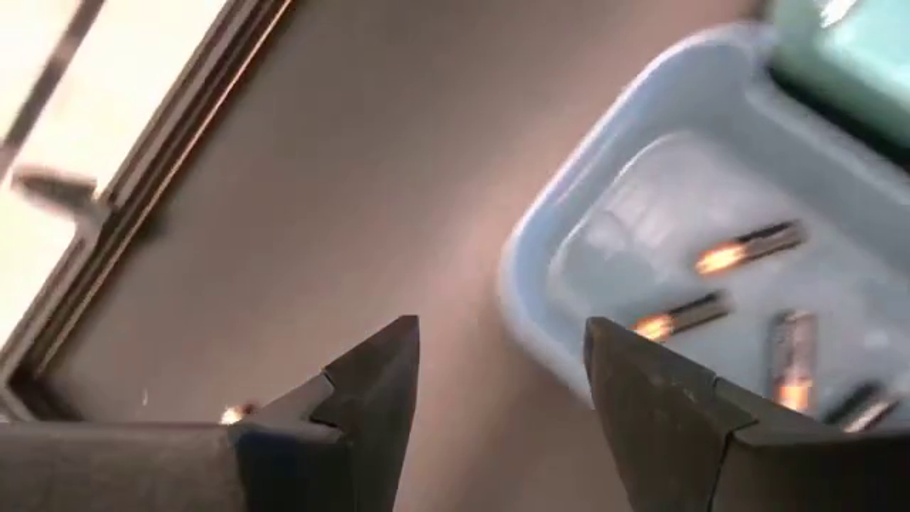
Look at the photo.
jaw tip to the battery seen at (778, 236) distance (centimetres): 18.9
